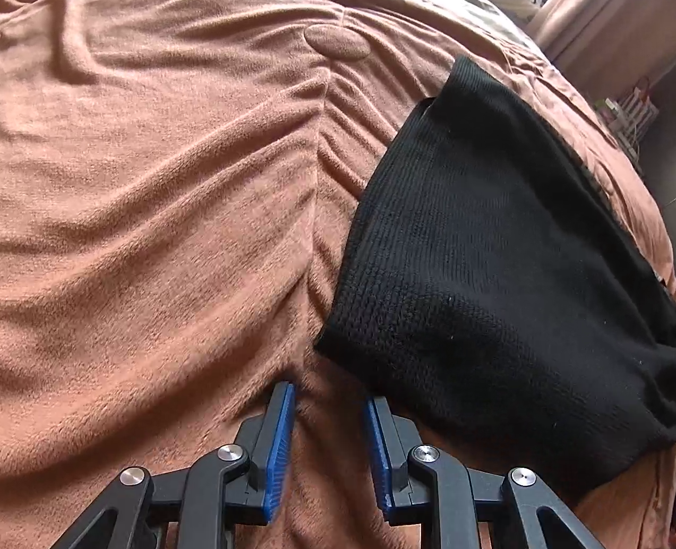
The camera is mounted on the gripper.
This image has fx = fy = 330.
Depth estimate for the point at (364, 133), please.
19.3 centimetres.
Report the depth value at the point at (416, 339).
11.0 centimetres.
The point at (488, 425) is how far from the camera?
10.8 centimetres.
